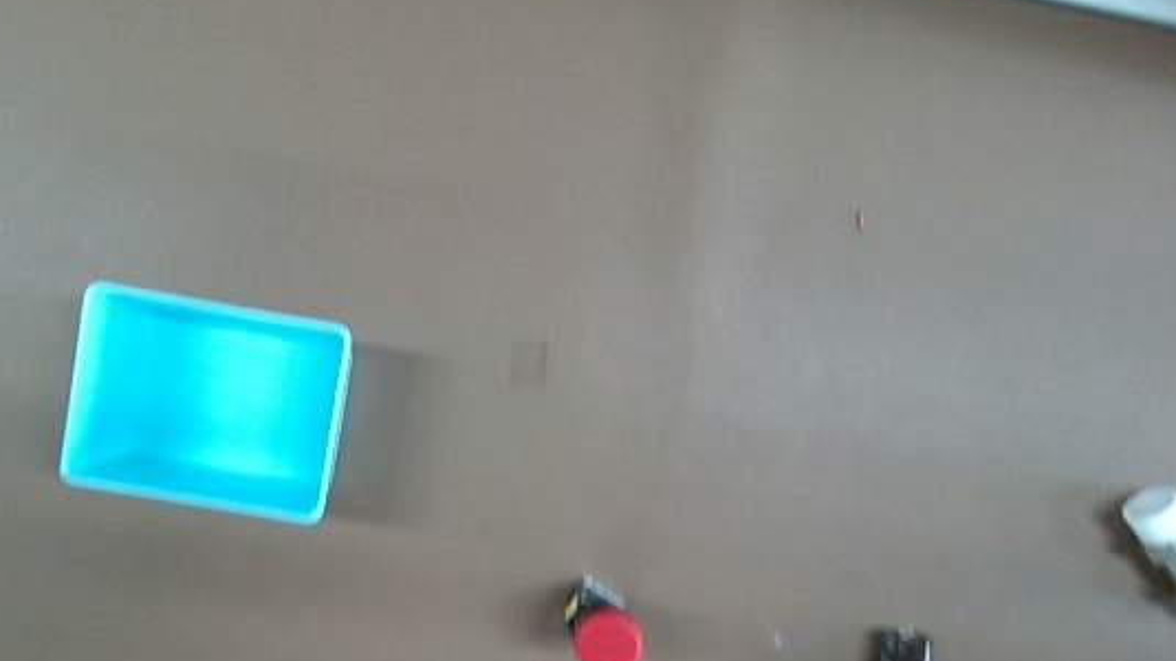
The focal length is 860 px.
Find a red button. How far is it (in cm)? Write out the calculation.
Location: (608, 640)
Edges: (573, 643), (641, 643)
Size in the image = 641 - 573 = 68 px
Physical size: about 3.8 cm
Depth = focal length * physical size / size in the image = 860 * 3.8 / 68 = 48.1 cm
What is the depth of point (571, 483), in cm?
54.6
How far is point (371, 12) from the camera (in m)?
0.518
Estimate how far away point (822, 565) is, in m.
0.557
